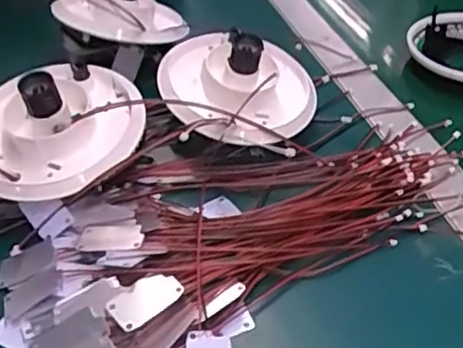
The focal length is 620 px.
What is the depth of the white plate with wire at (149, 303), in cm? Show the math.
Endpoints: (115, 322), (176, 278)
Real size ≈ 4.3 cm
Size in the image = √((176 − 115)² + (322 − 278)²) = 75 px
Distance from the camera = focal length × real size / size in the image = 620 × 4.3 / 75 = 35.5 cm
